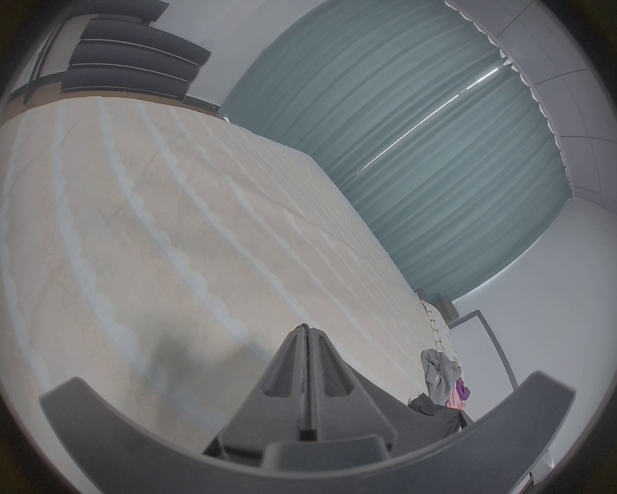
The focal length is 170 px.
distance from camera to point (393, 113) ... 105.5 cm
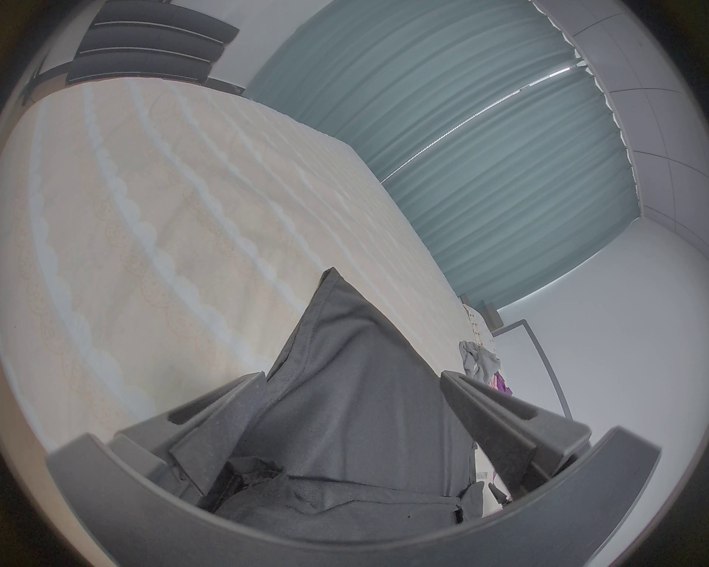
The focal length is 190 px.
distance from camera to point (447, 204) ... 140.8 cm
